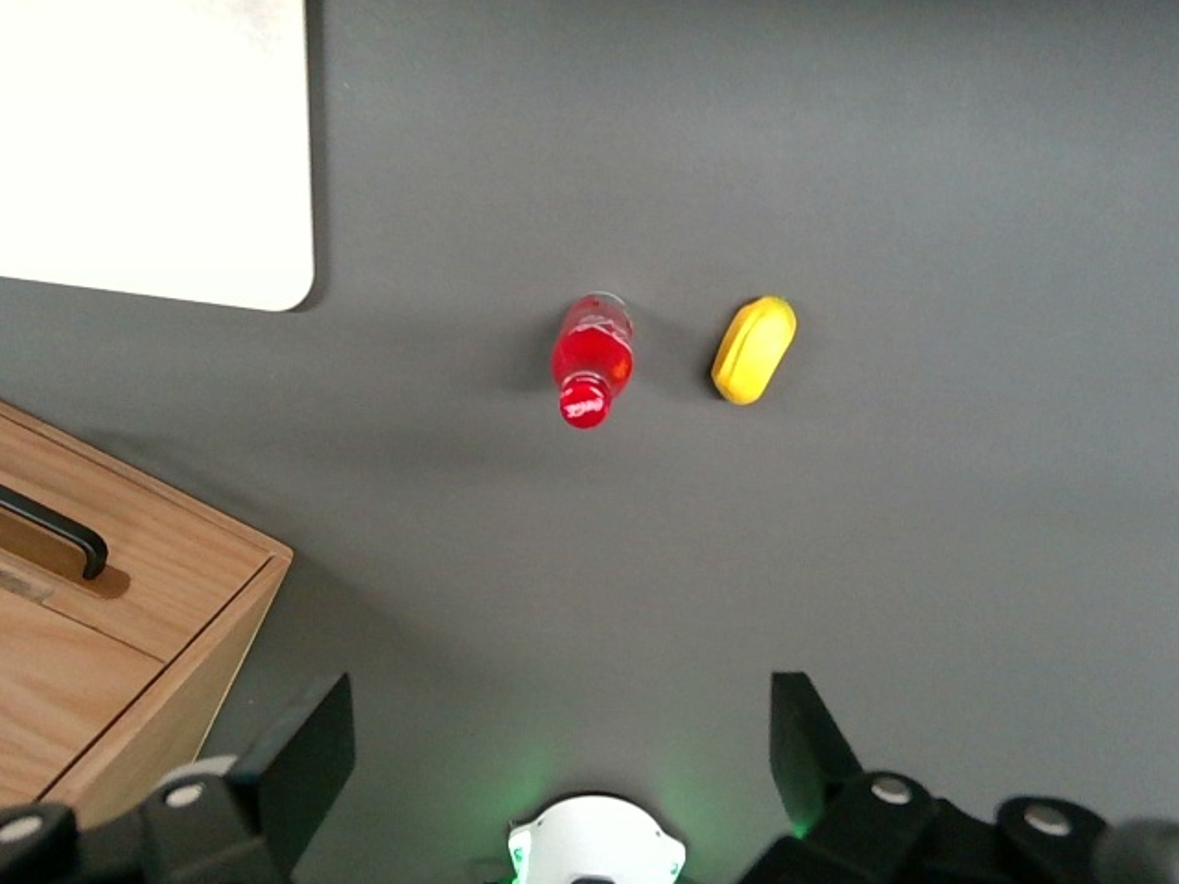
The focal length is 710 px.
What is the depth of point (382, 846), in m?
0.777
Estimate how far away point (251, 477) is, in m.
0.608
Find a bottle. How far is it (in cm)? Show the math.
Location: (592, 354)
Endpoints: (551, 360), (632, 360)
Apparent span = 632 - 551 = 81 px
Physical span: about 5.1 cm
Depth = focal length * physical span / apparent span = 710 * 5.1 / 81 = 44.7 cm
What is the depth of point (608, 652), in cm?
66.4
